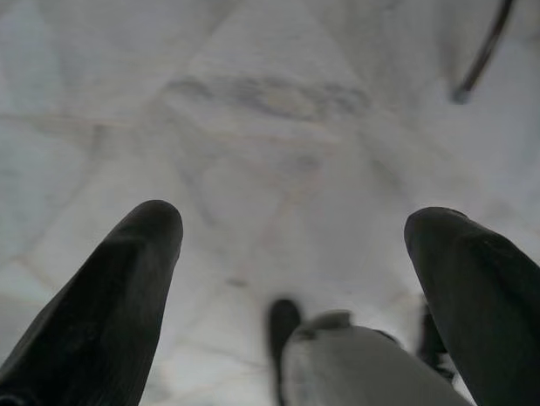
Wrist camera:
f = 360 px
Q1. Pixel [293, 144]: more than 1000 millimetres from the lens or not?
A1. No

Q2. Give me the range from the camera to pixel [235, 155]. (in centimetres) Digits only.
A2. 65.1

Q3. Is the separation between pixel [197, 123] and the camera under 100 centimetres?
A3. Yes

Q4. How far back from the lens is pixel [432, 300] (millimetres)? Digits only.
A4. 91

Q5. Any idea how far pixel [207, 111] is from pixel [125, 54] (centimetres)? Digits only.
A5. 24.1

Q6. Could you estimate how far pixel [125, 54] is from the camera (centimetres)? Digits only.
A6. 73.4

